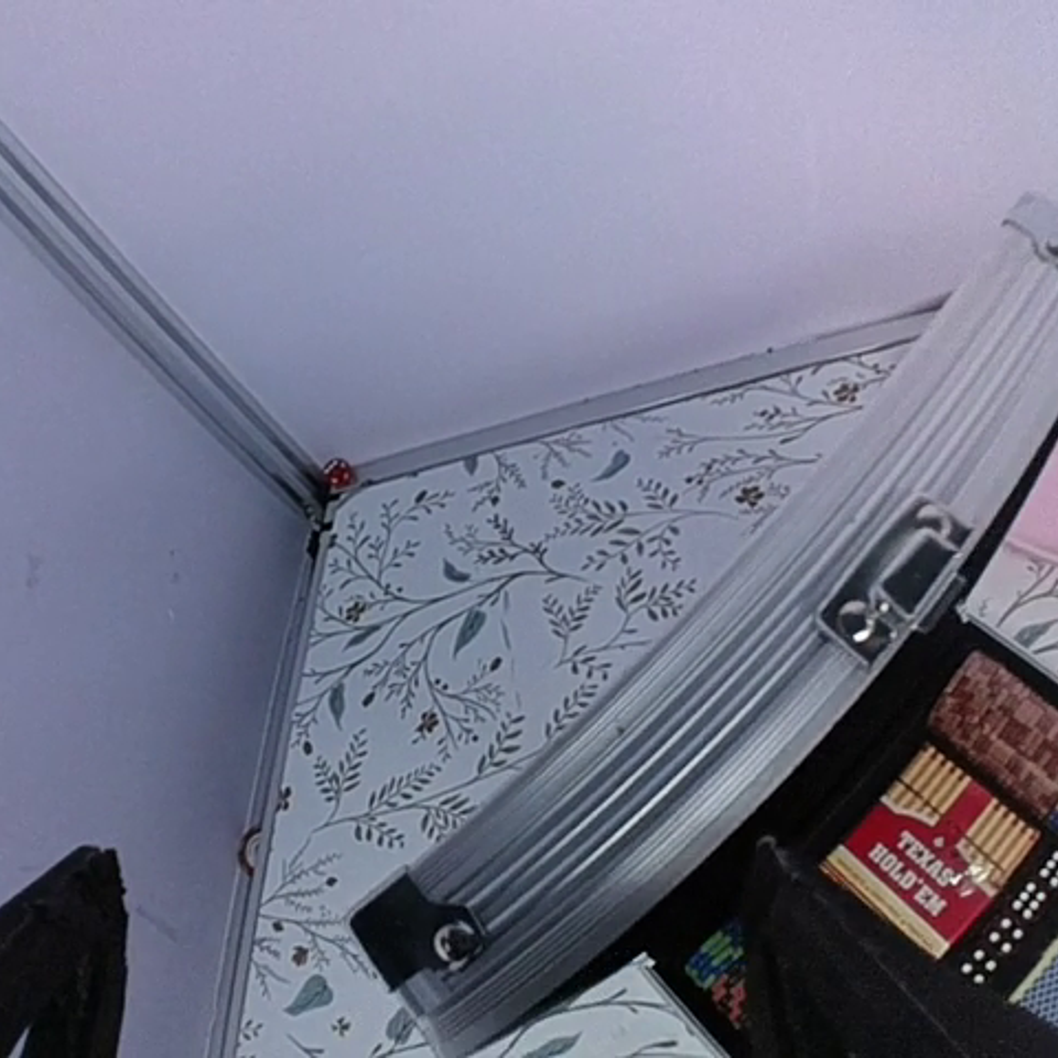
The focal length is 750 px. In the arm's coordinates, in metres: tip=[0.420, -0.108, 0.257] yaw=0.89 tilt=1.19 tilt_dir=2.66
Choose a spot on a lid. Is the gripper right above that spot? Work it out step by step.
Lid: pixel (611, 816)
Spot straight below the gripper: (475, 914)
Offset right in the picture ~ 0.023 m
Offset up in the picture ~ 0.012 m
Picture right, in the arm's axes = (cos(yaw), sin(yaw)) = (cos(0.89), sin(0.89)) = (0.629, 0.777)
Picture up, in the arm's axes = (-sin(yaw), cos(yaw)) = (-0.777, 0.629)
Move = offset right * picture right + offset up * picture up = 0.023 * (0.629, 0.777) + 0.012 * (-0.777, 0.629) = (0.005, 0.025) m
Goal = tip + move = (0.420, -0.108) + (0.005, 0.025) = (0.425, -0.083) m
Distance to move = sqrt(0.005**2 + 0.025**2) = 0.025 m
Lined up (within 0.02 m)? 0.025 >= 0.02, so no
